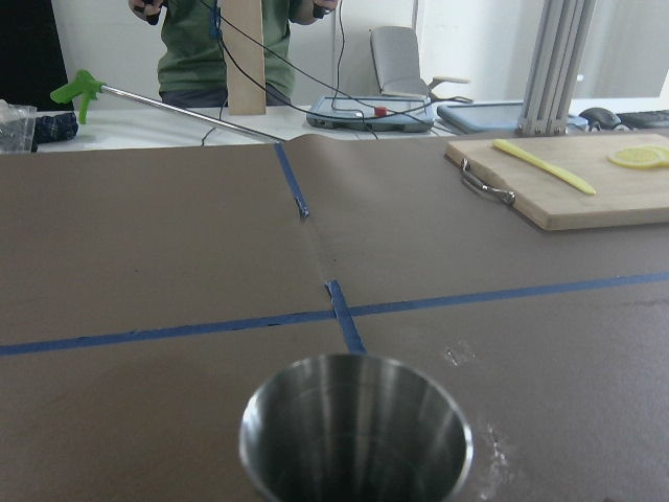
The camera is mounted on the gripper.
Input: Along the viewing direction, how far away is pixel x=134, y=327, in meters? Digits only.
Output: 0.311
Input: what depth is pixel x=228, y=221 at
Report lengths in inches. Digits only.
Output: 17.7
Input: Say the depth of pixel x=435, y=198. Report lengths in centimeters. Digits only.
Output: 50.9
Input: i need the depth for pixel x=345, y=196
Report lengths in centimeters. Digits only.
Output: 50.9
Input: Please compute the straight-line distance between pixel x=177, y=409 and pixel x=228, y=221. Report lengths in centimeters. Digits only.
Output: 22.7
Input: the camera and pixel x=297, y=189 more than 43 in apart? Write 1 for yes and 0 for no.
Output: 0
